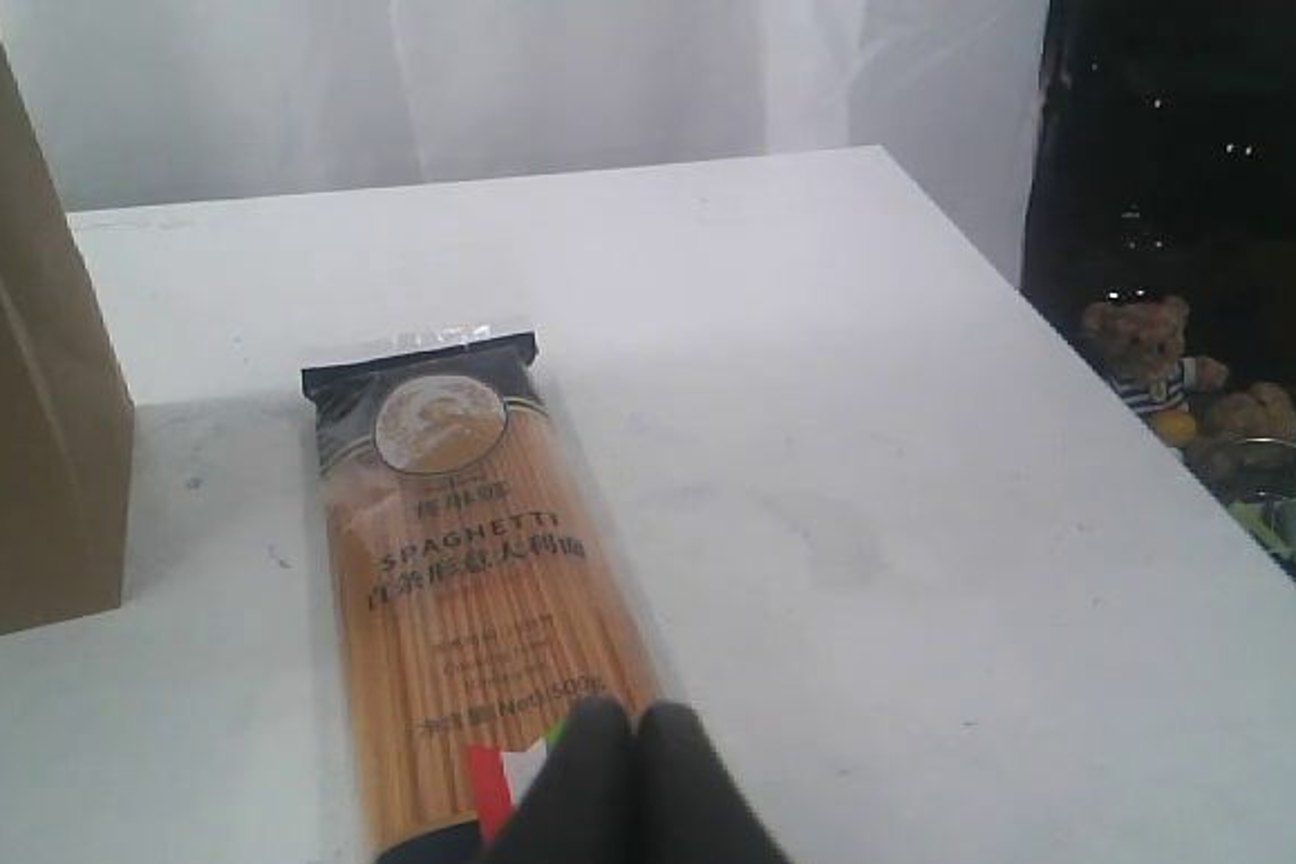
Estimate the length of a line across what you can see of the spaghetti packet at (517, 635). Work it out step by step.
Physical size ≈ 8.9 cm
Edges: (345, 655), (634, 622)
Size in the image = √((634 − 345)² + (655 − 622)²) = 291 px
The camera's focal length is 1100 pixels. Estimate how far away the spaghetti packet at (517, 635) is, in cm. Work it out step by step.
Depth = focal length × physical size / size in the image = 1100 × 8.9 / 291 = 33.6 cm
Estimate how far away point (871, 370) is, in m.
0.494
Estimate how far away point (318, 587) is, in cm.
39.2
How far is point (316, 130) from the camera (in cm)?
75.3
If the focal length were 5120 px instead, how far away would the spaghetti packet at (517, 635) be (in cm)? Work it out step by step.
Depth = focal length × physical size / size in the image = 5120 × 8.9 / 291 = 156.6 cm
